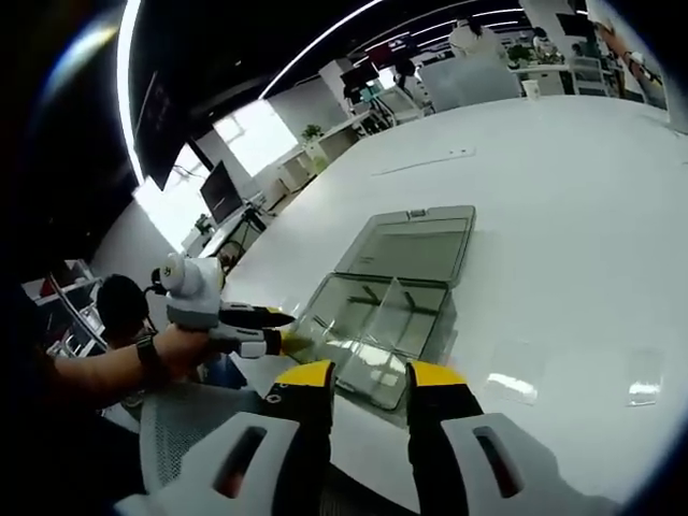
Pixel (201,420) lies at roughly 16.3 centimeters from the camera.
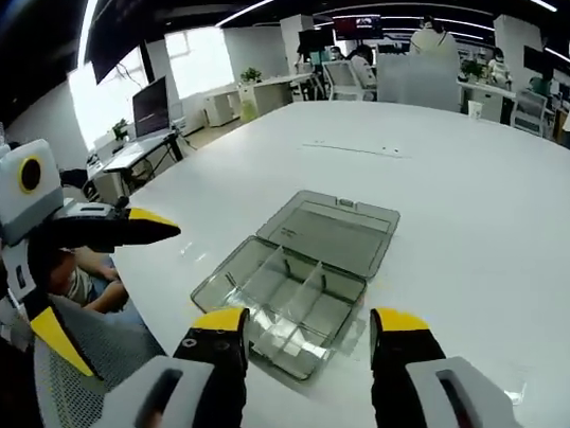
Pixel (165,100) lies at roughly 70.6 centimeters from the camera.
